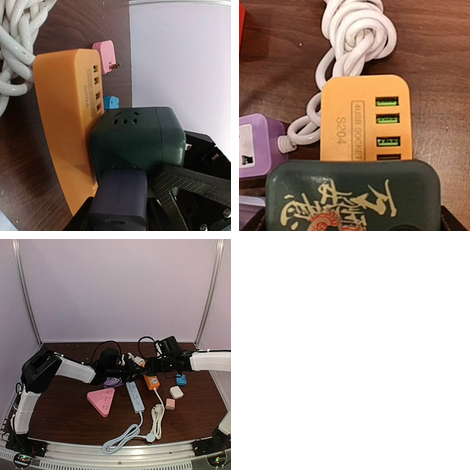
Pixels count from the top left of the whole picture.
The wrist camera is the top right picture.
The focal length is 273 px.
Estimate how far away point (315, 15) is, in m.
0.260
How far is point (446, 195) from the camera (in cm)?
18.0
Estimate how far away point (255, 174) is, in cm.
18.8
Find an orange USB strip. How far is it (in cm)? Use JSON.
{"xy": [362, 120], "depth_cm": 14.3}
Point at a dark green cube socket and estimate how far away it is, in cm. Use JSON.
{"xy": [350, 217], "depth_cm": 7.3}
